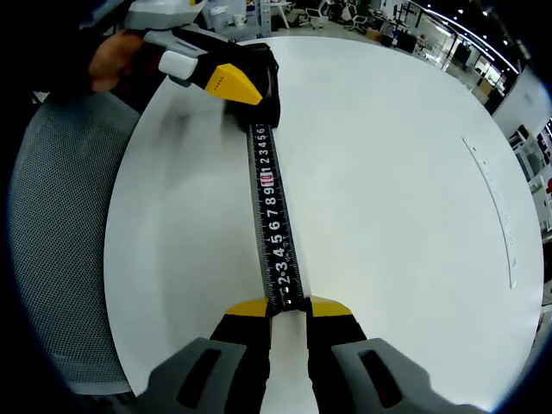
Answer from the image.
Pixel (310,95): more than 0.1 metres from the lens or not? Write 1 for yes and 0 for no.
1
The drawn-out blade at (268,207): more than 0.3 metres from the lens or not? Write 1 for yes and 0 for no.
0
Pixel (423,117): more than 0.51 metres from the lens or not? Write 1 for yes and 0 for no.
0
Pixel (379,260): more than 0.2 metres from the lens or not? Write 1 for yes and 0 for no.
0
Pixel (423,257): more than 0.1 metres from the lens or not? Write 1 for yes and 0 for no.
1
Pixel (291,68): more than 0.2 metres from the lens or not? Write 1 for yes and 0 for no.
1
